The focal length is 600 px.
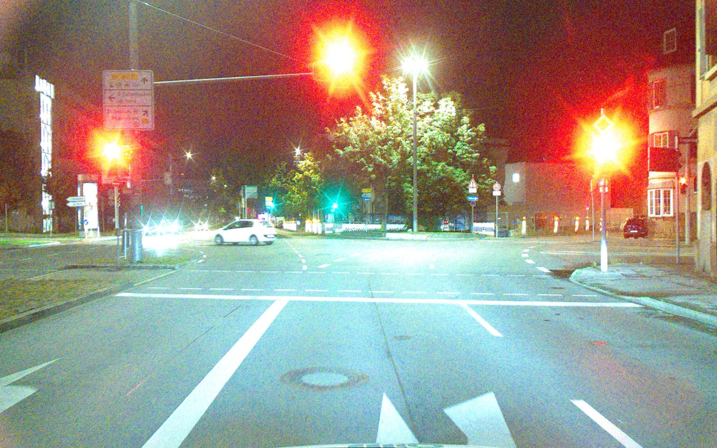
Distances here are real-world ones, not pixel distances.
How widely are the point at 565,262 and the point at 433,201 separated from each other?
31.0 meters

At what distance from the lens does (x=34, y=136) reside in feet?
235

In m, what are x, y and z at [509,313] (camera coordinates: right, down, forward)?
(2.39, 1.46, 9.94)

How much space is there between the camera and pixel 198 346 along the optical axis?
731cm

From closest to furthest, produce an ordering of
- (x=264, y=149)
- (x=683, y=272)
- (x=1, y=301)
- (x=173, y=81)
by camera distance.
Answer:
(x=1, y=301) < (x=683, y=272) < (x=173, y=81) < (x=264, y=149)

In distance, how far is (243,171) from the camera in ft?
213

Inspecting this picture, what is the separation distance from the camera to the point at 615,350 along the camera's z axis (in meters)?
7.19

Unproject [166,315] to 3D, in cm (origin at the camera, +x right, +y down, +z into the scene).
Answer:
(-312, 143, 950)

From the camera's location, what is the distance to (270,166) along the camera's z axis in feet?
226

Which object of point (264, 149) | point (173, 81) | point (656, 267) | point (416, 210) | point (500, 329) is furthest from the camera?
point (264, 149)

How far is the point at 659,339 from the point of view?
25.8 feet

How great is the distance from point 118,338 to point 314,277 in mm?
8322

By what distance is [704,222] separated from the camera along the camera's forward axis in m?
15.3

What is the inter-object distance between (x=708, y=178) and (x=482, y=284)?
21.7 ft

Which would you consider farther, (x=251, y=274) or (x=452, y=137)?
(x=452, y=137)

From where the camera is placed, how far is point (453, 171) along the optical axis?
1988 inches

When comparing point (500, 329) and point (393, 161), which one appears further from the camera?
point (393, 161)

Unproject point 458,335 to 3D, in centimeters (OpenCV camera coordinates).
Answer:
(127, 148, 816)

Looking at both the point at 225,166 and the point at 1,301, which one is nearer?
the point at 1,301

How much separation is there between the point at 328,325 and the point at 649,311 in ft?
18.4

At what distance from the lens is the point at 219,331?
8254 millimetres

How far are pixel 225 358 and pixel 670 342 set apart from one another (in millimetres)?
5574

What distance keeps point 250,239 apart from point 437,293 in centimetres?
2357
